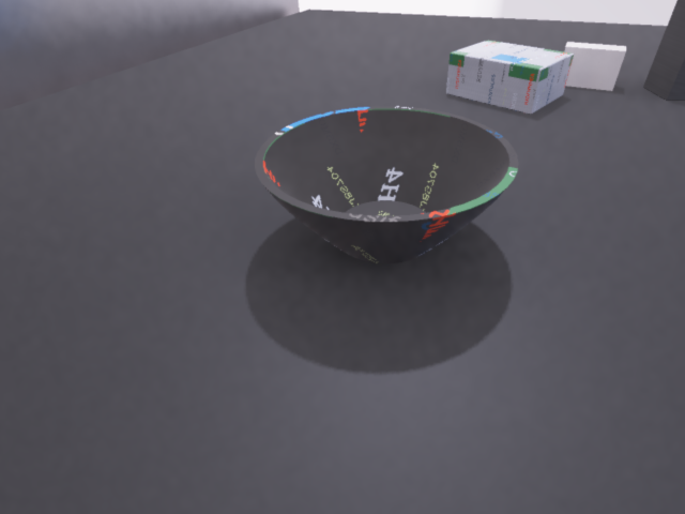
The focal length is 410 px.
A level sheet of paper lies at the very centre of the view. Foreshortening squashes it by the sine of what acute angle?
approx. 38 degrees
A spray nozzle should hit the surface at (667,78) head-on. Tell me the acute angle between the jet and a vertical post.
approx. 90 degrees
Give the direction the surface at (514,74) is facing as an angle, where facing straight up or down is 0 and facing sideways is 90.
approx. 90 degrees
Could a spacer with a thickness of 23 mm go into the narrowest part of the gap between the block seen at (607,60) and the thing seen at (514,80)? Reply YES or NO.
YES
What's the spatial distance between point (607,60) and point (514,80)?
approx. 139 mm
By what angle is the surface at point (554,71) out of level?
approx. 90 degrees
